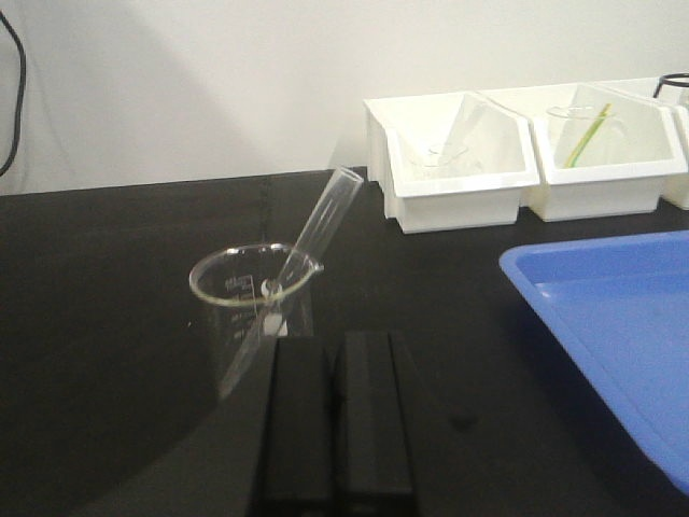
How much further from the lens than the surface at x=586, y=260 is the surface at x=411, y=113, in centimetres?
about 26.6 cm
does the surface at x=163, y=268 sit closer to the lens than the surface at x=355, y=31 does
yes
Report the depth value at the surface at x=461, y=355. (Unit: centimetres)
about 39.3 cm
